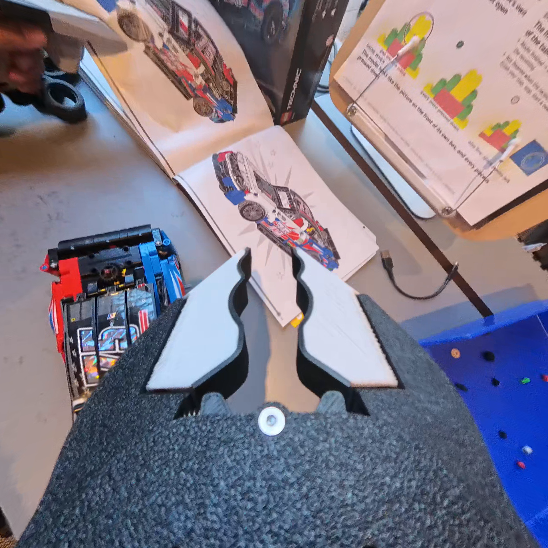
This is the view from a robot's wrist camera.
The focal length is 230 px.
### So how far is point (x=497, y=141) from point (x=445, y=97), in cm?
Just about 8 cm.

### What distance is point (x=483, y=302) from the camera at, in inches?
Roughly 15 in from the viewpoint.

